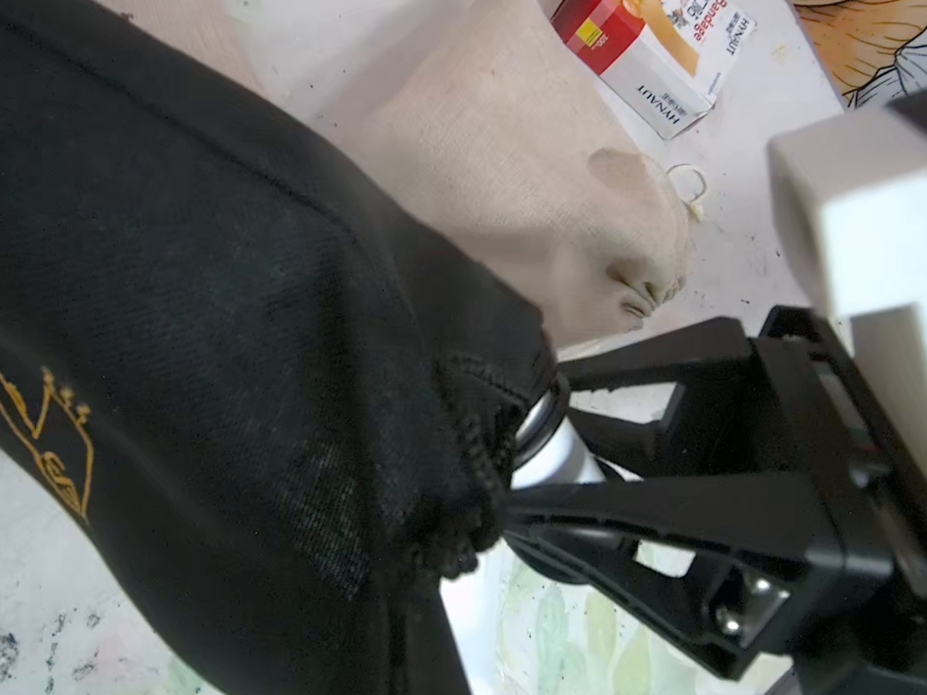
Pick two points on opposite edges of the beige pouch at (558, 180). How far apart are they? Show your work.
Physical size ≈ 19.0 cm
Opposite edges: (427, 56), (676, 291)
Apparent size = √((676 − 427)² + (291 − 56)²) = 342 px
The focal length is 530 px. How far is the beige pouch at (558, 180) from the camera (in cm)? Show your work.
Distance from the camera = focal length × physical size ÷ apparent size = 530 × 19.0 ÷ 342 = 29.4 cm
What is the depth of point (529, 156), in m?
0.276
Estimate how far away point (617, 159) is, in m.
0.323
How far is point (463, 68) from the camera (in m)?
0.293
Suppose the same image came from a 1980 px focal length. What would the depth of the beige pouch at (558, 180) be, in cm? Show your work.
Distance from the camera = focal length × physical size ÷ apparent size = 1980 × 19.0 ÷ 342 = 110.0 cm
